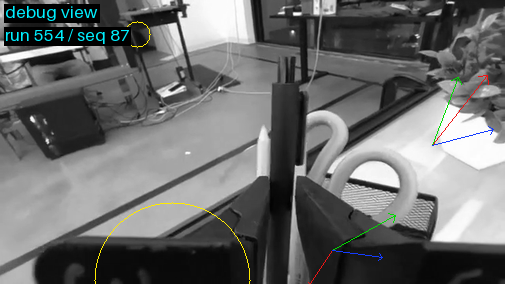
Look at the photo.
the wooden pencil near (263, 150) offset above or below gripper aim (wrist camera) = Up: 1.6 centimeters
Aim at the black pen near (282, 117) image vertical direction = Up
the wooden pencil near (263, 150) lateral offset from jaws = Left: 0.7 centimeters
